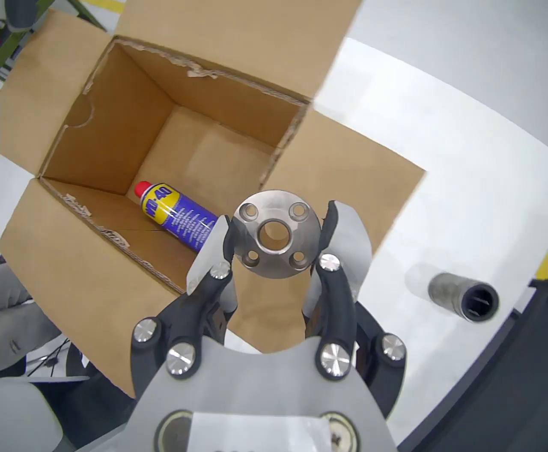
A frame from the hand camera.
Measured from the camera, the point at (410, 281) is 305 millimeters away.
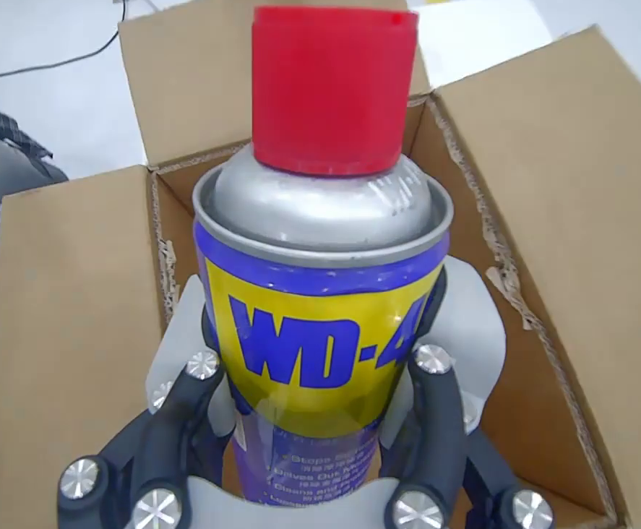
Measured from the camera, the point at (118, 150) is 1201 millimeters away.
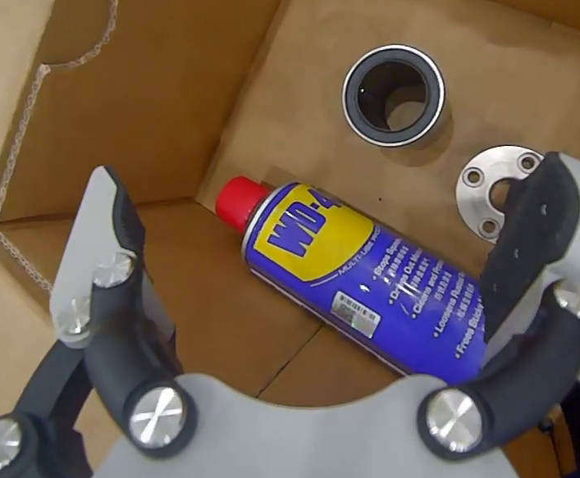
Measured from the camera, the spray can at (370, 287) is 210 millimeters away.
